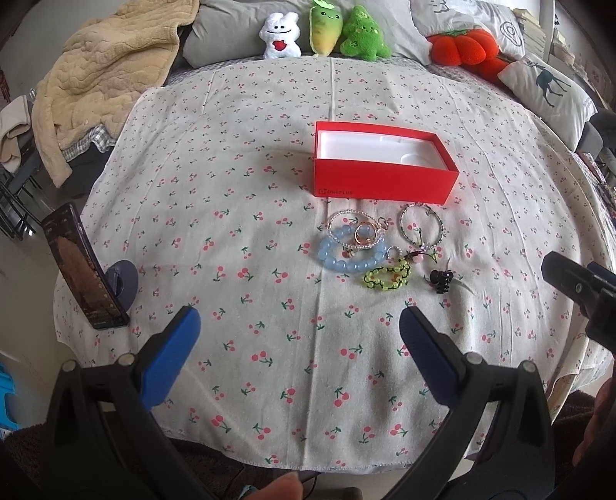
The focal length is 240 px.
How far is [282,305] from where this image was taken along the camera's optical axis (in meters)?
0.215

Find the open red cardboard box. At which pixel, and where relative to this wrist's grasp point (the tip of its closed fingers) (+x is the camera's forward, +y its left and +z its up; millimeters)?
[385, 181], offset (125, -102, 106)

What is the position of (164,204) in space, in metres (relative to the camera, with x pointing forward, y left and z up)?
(0.307, 0.197, 0.057)

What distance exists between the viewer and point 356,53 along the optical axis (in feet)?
1.750

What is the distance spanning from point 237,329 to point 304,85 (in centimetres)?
48.4

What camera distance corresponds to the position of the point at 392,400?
0.157 m

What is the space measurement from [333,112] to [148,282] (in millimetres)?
397

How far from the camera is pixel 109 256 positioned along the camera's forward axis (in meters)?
0.278

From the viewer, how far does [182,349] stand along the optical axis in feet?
0.273

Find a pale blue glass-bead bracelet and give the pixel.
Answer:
(349, 252)

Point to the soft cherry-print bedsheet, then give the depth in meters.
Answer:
(250, 215), 0.278 meters

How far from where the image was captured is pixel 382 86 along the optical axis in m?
0.410

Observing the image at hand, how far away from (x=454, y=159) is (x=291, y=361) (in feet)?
1.276

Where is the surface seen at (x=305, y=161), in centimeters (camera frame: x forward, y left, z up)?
(31.9, -1.1, 11.3)

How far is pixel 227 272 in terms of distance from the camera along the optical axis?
240 mm

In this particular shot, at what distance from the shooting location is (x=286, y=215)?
275 mm

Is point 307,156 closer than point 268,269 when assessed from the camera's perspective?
No

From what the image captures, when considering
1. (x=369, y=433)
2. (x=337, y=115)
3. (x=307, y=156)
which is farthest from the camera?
(x=337, y=115)

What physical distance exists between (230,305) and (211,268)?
50 mm

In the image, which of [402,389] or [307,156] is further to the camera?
[307,156]

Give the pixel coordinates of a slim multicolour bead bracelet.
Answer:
[422, 229]

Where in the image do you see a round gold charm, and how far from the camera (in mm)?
(356, 231), 261 mm
